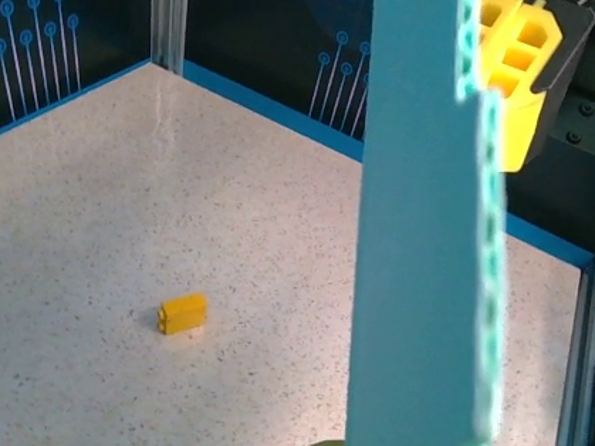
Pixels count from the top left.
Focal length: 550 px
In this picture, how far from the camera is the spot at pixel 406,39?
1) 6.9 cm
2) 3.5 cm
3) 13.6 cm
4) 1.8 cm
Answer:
1)
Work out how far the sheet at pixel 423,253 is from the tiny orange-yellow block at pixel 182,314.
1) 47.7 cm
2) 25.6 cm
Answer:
1)
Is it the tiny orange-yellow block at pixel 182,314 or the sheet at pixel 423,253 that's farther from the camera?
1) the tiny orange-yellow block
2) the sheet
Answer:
1)
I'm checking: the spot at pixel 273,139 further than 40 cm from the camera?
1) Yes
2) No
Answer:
1)
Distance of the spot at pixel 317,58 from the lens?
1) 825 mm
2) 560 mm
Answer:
1)
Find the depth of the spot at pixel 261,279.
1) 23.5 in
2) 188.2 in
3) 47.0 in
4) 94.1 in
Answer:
1)
